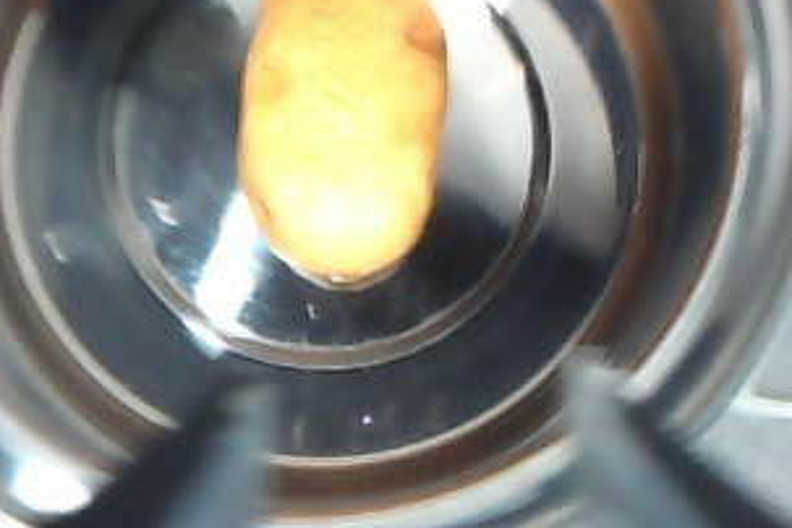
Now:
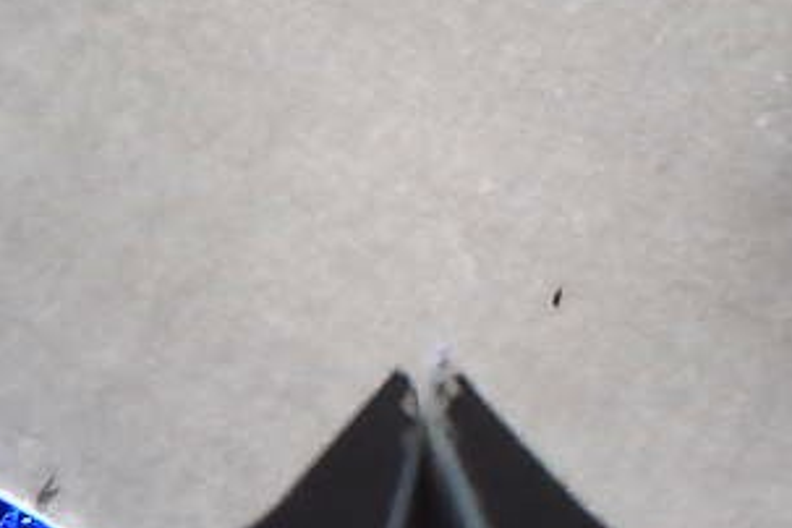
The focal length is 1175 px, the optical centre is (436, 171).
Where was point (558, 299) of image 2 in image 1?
out of view
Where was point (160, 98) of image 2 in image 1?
out of view
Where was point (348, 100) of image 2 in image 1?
out of view
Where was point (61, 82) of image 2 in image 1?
out of view
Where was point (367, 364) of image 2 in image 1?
out of view
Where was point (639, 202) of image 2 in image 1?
out of view
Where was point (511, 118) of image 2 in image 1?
out of view
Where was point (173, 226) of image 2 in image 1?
out of view
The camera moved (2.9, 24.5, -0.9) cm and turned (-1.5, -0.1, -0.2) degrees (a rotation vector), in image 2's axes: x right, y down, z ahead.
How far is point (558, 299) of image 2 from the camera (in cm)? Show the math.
Match in image 1: out of view, so can't triangulate
Depth ≈ 37.3 cm
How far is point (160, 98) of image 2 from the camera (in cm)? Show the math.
Match in image 1: out of view, so can't triangulate
Depth ≈ 37.3 cm
